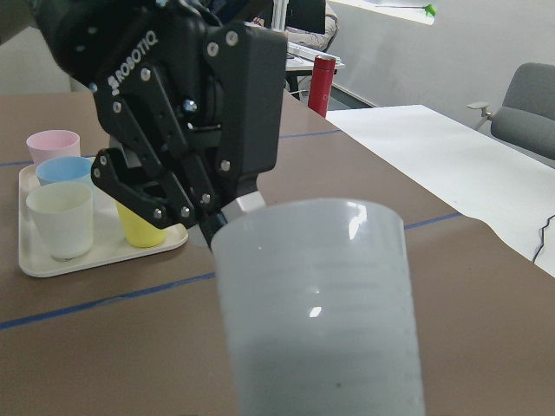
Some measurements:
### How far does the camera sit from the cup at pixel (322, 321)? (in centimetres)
13.4 cm

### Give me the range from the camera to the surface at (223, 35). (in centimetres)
15.8 cm

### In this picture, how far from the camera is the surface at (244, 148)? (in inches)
6.7 in

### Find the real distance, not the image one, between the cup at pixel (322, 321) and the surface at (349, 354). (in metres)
0.014 m

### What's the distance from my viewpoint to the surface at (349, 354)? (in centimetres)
13.3 cm

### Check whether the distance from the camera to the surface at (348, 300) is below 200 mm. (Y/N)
Y

